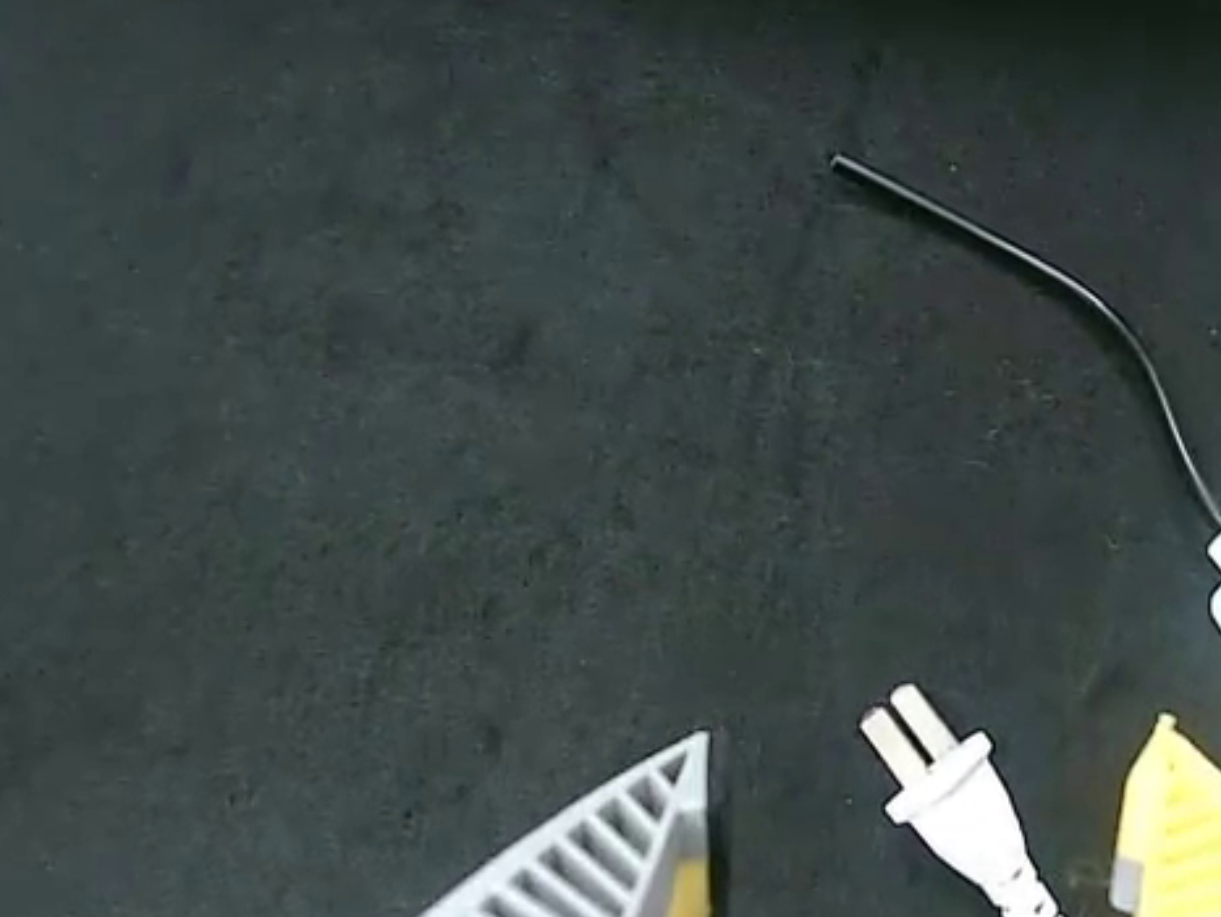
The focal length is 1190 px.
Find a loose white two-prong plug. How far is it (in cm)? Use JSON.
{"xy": [960, 810], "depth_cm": 21.8}
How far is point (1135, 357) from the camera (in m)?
0.264
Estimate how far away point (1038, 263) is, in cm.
27.0
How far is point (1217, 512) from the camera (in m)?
0.249
